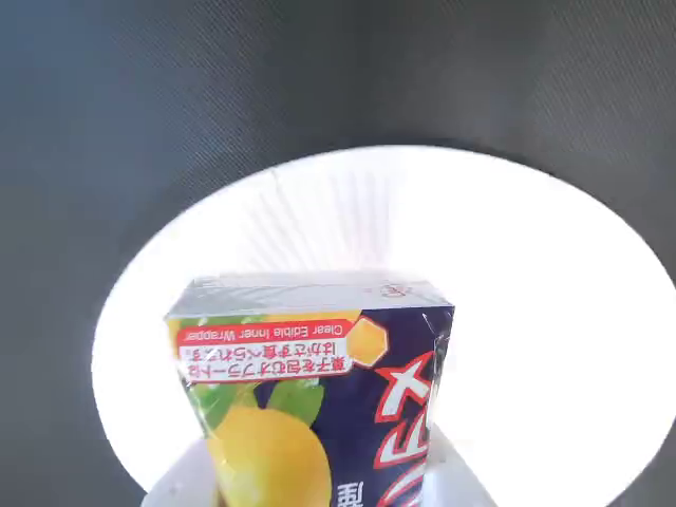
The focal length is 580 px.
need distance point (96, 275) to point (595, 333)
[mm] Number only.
162
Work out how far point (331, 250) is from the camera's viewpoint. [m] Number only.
0.16
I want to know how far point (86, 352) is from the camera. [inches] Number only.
7
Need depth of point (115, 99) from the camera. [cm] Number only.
14
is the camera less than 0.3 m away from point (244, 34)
yes
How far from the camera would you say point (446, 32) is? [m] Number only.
0.13
